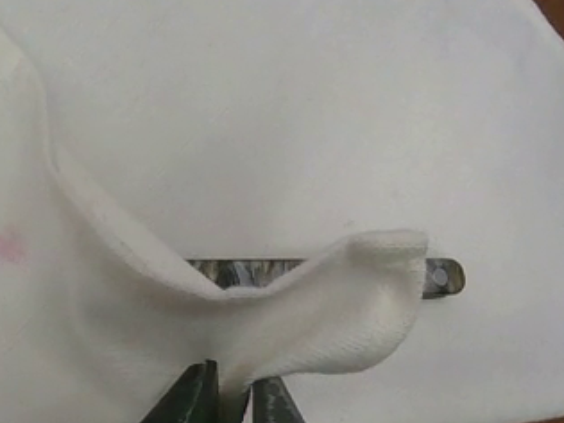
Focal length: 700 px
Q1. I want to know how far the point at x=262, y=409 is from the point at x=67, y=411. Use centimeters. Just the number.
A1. 7.0

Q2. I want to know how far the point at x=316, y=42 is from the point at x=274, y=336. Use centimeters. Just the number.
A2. 12.6

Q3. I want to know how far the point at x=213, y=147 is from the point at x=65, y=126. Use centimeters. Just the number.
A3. 4.3

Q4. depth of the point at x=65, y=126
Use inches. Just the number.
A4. 7.2

